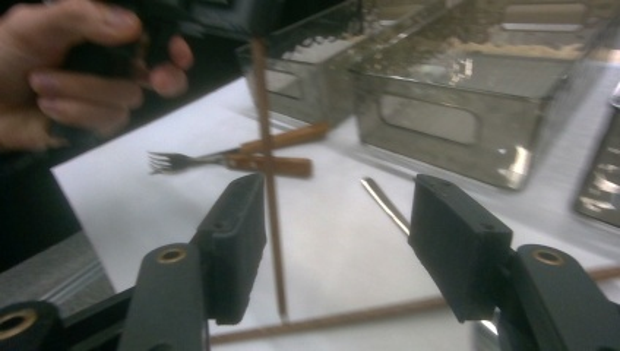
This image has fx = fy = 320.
Along the viewing direction, how far away is point (231, 34)? I need it in m. Tell me briefly.
The camera sees point (231, 34) at a depth of 0.161 m.
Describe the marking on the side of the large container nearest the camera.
A rounded rectangular outlined panel
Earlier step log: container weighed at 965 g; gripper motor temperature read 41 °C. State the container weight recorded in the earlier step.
965 g
Which is further off, the wooden-handled metal fork at (220, 158) or point (168, 133)? Use a full sentence.
As for the wooden-handled metal fork at (220, 158) and point (168, 133), the farther away is point (168, 133).
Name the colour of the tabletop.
White
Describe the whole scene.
A white table holds a fork with a wooden handle, another wooden handle beside it, a thin metal rod and some translucent containers towards the back. Two dark gripper jaws reach in from the bottom, and a thin brown stick lies across the table near them. At the upper left, a hand holds a dark object, with another thin brown stick hanging upright below it.
